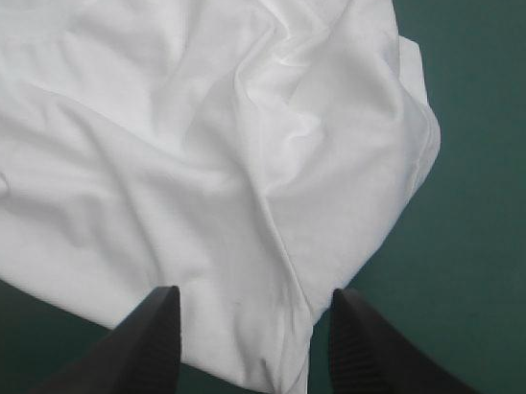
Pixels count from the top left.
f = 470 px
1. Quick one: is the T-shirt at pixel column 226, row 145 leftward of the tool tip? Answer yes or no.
Yes
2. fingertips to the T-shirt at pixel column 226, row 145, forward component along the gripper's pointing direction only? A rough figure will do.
Approx. 19 centimeters
